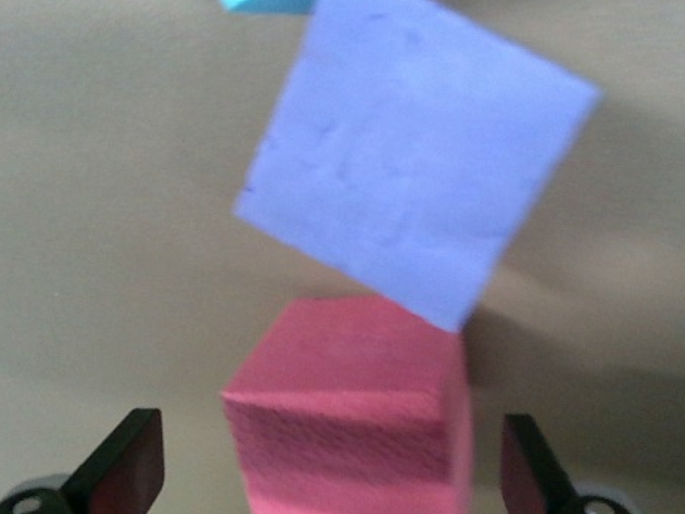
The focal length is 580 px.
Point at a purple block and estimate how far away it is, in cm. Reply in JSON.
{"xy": [419, 133], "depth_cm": 12.1}
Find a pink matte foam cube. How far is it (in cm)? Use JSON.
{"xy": [346, 408], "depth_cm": 14.6}
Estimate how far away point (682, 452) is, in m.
0.197
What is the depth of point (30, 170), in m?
0.213
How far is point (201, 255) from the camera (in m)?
0.210
